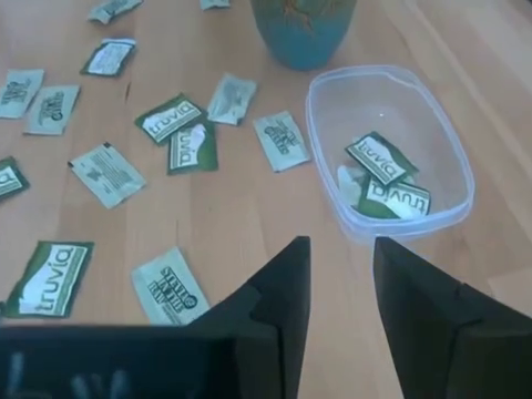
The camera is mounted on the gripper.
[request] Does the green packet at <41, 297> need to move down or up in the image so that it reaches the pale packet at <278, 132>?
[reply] up
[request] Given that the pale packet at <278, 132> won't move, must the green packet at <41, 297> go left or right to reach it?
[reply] right
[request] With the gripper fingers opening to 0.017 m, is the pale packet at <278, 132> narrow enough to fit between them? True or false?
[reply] false
